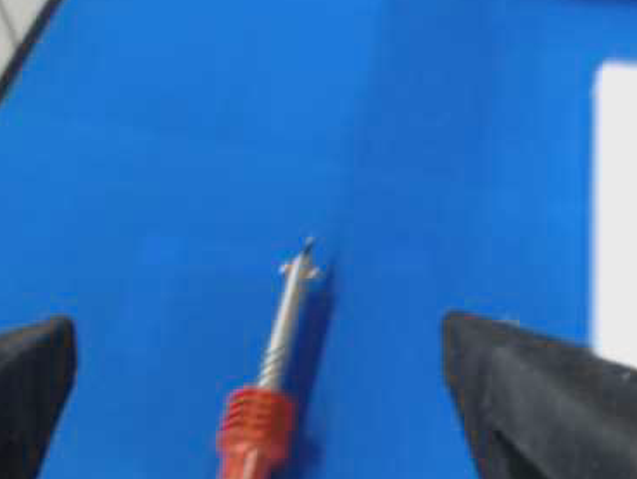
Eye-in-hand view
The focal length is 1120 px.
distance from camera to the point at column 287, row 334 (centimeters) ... 42.1
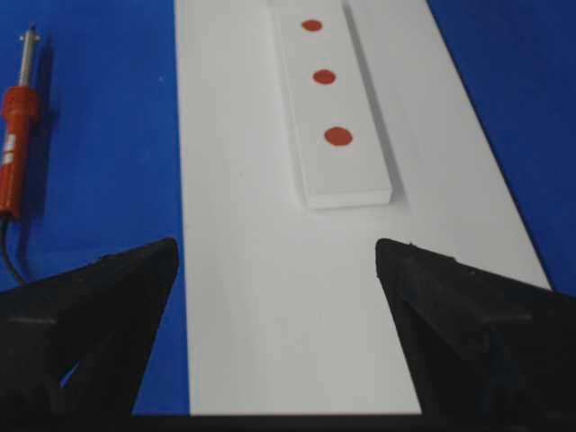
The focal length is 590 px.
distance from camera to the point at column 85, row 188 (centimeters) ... 40.0
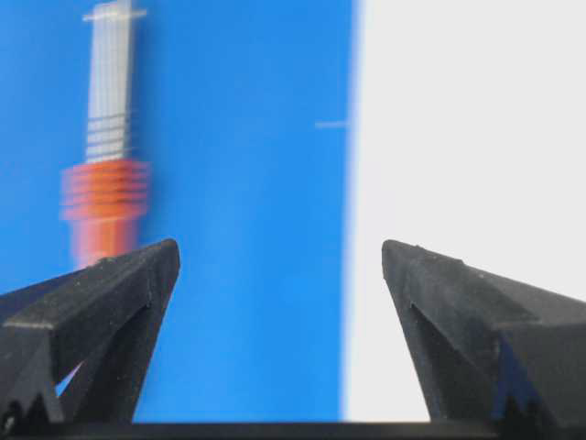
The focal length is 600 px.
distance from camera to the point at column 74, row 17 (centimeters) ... 27.4
